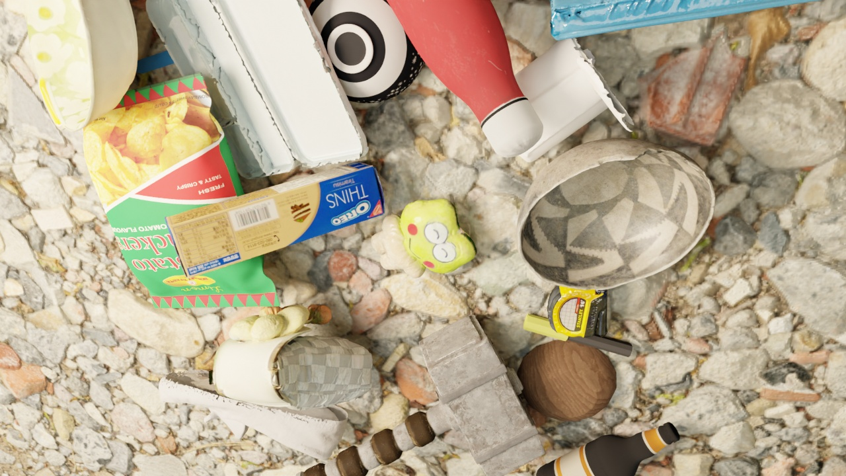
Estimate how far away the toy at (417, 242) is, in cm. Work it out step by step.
Endpoints: (371, 242), (473, 242)
Real size ≈ 11.2 cm
Size in pixels = 473 - 371 = 102 px
Focal length ≈ 610 px
Depth = focal length × real size / size in pixels = 610 × 11.2 / 102 = 67.0 cm
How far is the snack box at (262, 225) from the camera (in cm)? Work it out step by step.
Endpoints: (176, 249), (381, 185)
Real size ≈ 21.6 cm
Size in pixels = √((381 - 176)² + (249 - 185)²) = 215 px
Depth = focal length × real size / size in pixels = 610 × 21.6 / 215 = 61.3 cm
